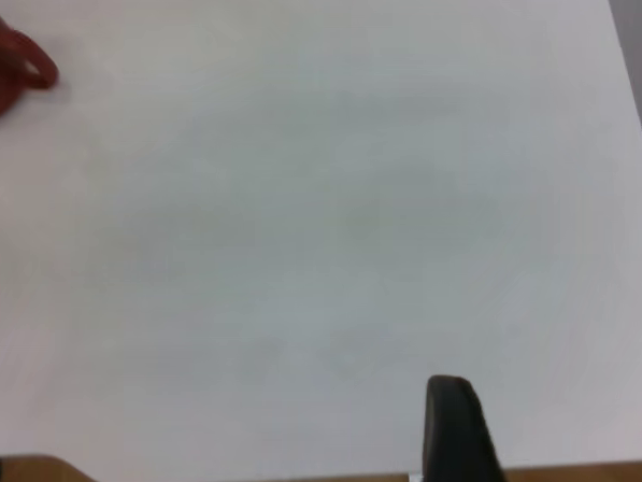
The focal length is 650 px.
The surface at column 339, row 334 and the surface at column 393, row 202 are 8.5 centimetres apart.
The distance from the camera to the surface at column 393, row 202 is 38.6 centimetres.
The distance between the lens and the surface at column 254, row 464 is 33.7 centimetres.
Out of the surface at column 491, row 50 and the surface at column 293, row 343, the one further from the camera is the surface at column 491, row 50.
